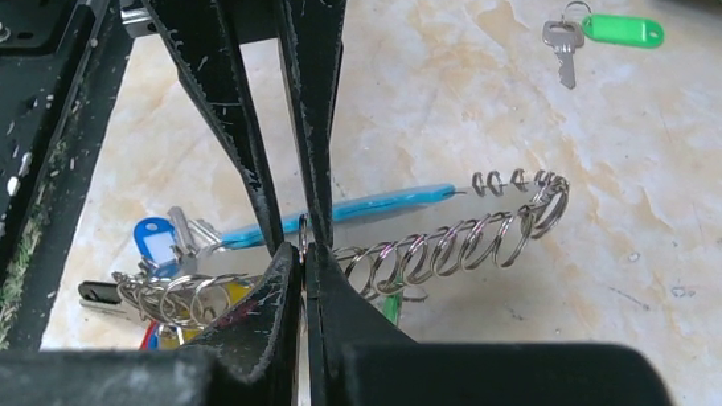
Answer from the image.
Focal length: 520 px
Q: If the hand sits mid-frame, which side of it, left or right, has less room to spare because of the green tag at (603, 28)?
A: Right
Q: If the hand sits mid-frame, which side of it, right or left, has more room to spare because of the key at (562, 35)?
A: Left
Q: Moving the green tag at (603, 28) which way, left or right, would make it more off-centre in the picture?
A: Right
